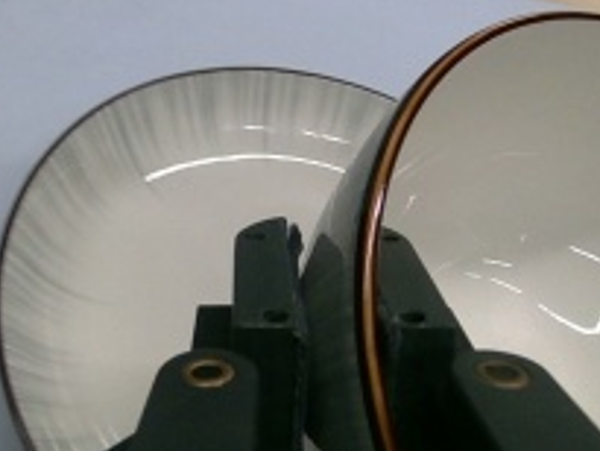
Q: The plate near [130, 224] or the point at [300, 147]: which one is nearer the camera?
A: plate near [130, 224]
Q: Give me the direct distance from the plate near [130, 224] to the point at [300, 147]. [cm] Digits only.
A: 6.9
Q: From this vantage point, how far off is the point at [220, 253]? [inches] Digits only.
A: 7.9
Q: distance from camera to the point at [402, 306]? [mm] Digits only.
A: 79
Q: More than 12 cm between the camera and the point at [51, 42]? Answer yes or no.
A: Yes.
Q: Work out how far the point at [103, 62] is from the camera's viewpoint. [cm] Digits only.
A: 24.6
